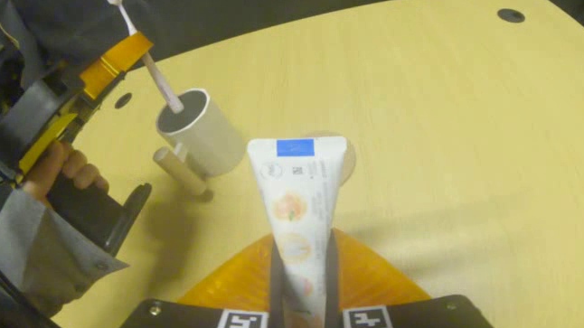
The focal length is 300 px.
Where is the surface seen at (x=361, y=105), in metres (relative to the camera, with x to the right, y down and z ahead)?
(0.091, -0.086, 0.365)

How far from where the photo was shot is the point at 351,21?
0.496 meters

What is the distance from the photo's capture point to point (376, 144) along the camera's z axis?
1.067ft

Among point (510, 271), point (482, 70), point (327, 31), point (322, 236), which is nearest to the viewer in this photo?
point (322, 236)

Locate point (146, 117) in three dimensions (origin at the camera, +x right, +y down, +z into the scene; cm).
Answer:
(-28.1, -9.0, 50.0)

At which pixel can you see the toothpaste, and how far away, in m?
[296,201], 0.115 m

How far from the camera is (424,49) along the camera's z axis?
385 mm

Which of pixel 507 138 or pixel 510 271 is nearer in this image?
pixel 510 271

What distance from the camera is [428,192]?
270 mm

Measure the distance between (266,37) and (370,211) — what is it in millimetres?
469

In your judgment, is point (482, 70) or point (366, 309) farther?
point (482, 70)

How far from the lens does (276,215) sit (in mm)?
120

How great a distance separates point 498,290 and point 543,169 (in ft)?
0.500

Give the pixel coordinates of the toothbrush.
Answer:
[165,87]

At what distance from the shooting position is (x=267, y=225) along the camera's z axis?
0.310m

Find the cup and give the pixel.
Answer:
(201, 130)

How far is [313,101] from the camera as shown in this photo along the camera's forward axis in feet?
1.308

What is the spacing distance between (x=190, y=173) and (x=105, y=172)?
0.263m

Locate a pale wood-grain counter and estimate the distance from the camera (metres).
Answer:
[445, 137], 0.296 metres

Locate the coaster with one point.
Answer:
(348, 157)

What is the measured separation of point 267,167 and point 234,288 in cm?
5.6

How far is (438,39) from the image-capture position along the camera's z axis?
386 millimetres
